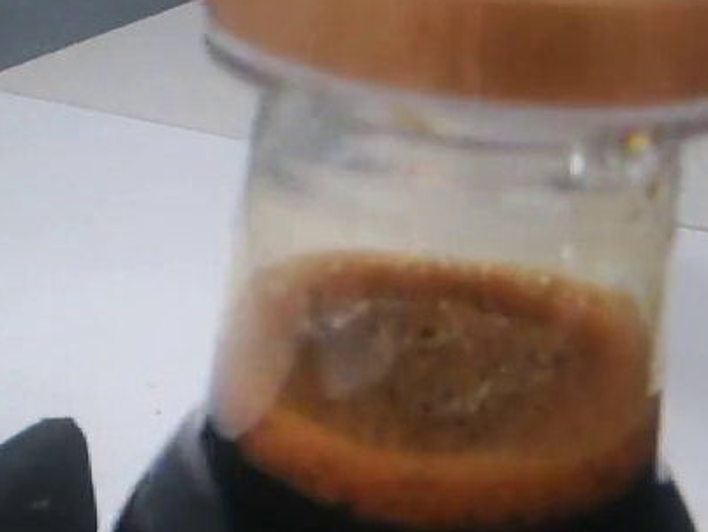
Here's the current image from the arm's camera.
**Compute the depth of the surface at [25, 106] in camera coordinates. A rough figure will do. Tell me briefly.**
Looks like 65 centimeters.

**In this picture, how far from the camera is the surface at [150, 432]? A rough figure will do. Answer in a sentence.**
I'd say 34 centimeters.

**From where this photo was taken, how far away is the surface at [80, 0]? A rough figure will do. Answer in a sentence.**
The depth is 131 centimeters.

